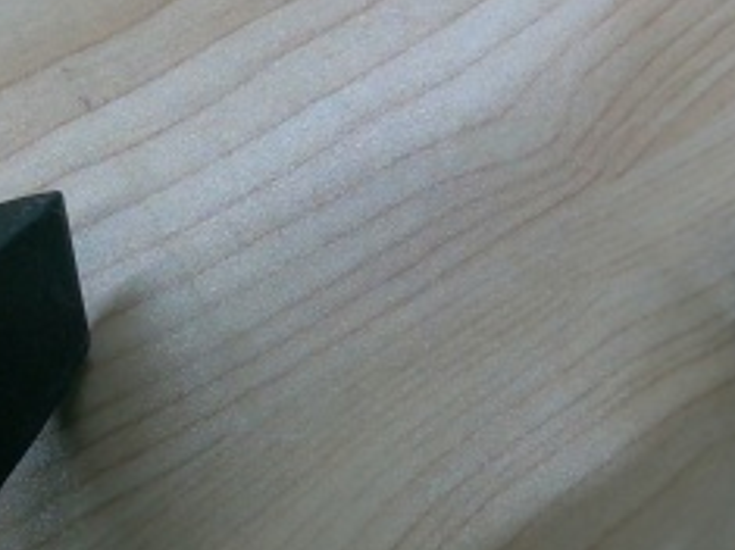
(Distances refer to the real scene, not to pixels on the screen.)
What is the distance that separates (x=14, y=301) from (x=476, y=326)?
0.193 ft

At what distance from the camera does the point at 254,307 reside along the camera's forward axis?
0.321 feet

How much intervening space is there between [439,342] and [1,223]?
57mm

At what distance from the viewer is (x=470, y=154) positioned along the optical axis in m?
0.106

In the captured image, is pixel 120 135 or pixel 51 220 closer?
pixel 51 220

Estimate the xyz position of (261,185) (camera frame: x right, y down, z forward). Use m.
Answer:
(-0.016, -0.014, 0.104)

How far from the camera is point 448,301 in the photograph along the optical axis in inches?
3.88

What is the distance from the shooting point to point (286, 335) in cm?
9.7

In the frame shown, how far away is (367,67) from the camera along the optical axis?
11.1cm

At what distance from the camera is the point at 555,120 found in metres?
0.108

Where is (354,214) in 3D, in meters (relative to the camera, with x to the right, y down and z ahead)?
(-0.002, -0.009, 0.103)

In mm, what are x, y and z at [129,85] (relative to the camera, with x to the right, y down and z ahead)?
(-39, -31, 110)

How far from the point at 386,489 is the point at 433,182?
0.045 m

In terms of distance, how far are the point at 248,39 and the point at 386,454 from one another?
0.071 meters

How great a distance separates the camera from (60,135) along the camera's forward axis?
0.106 m

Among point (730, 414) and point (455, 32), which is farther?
point (455, 32)

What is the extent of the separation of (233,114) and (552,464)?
71 millimetres

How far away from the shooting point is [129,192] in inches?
4.08

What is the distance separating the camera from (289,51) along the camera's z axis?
11.2 centimetres

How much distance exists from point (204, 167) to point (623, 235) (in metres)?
0.065
